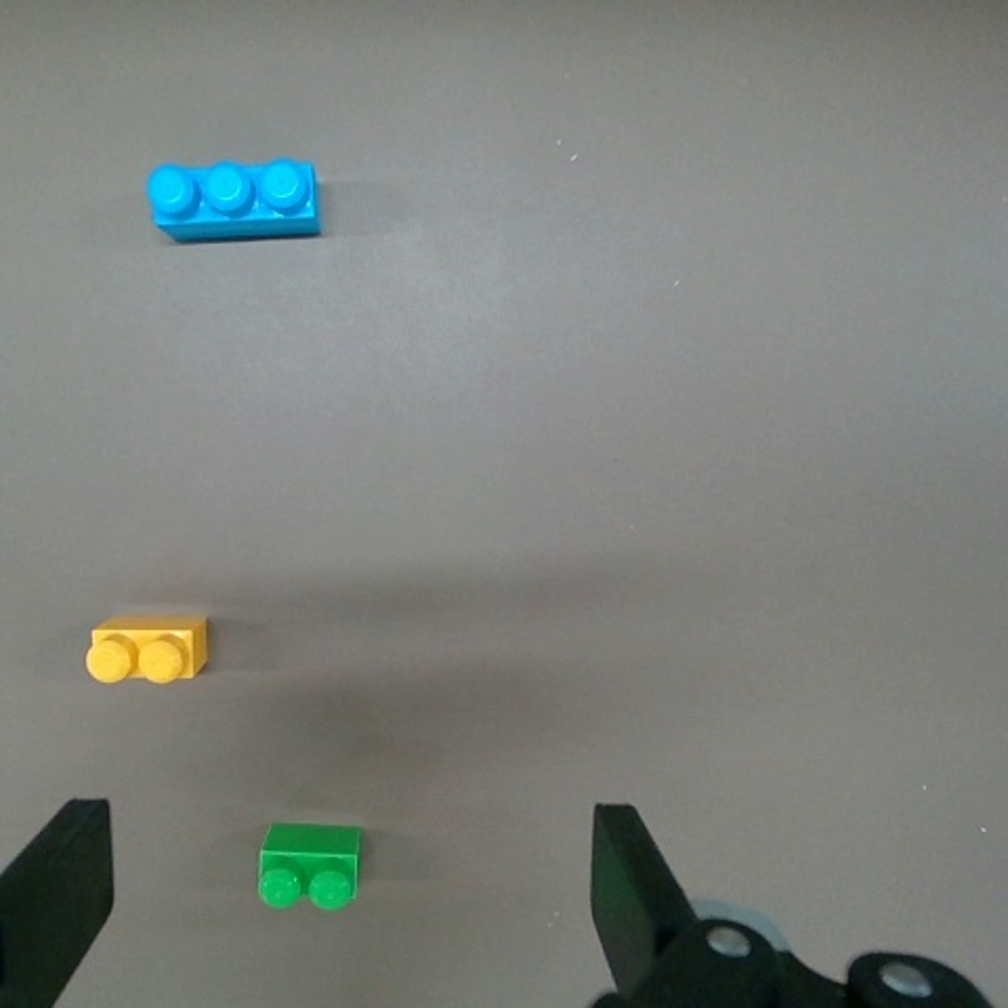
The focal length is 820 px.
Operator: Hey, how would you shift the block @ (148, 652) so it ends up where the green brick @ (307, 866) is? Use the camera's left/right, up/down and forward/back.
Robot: 9.0 cm to the right, then 14.3 cm down, then 3.5 cm forward.
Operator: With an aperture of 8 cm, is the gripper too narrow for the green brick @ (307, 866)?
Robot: No.
